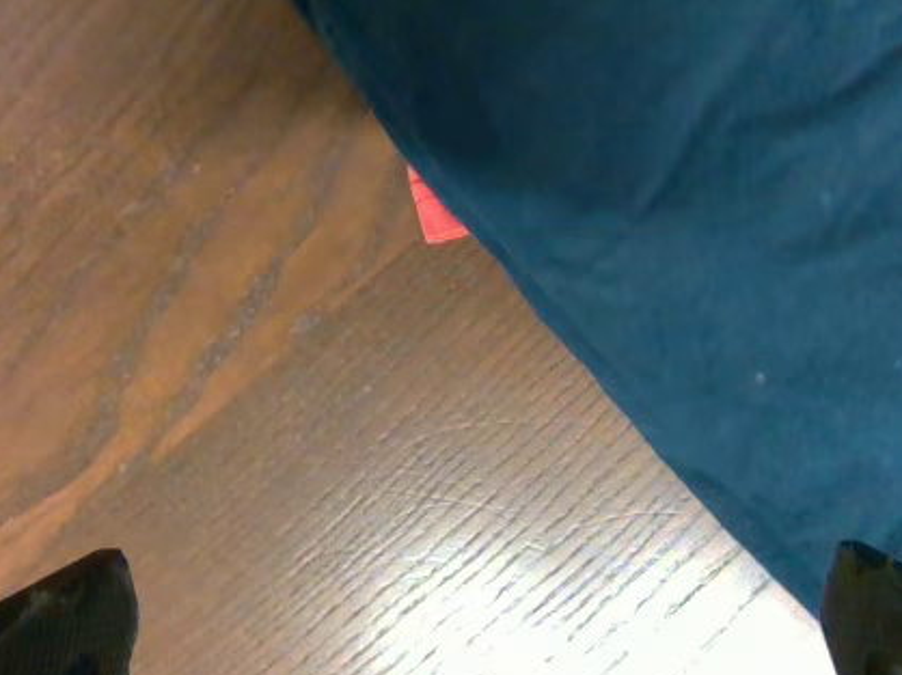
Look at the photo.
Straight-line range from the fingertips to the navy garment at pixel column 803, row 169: 0.168 m.
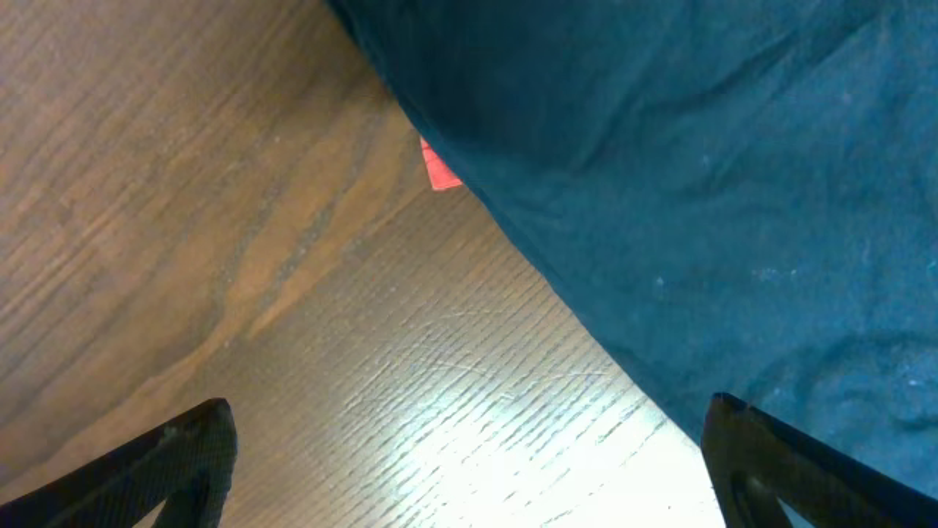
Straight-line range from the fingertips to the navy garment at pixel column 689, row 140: 0.168 m.
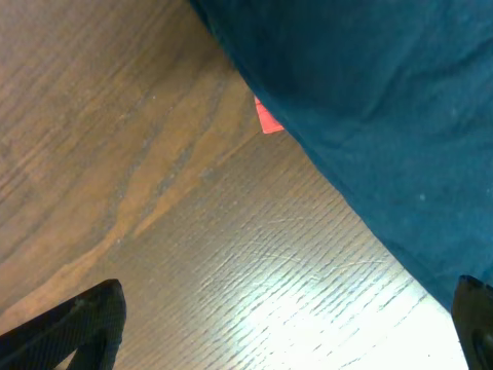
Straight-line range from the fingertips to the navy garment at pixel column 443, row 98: 0.168 m.
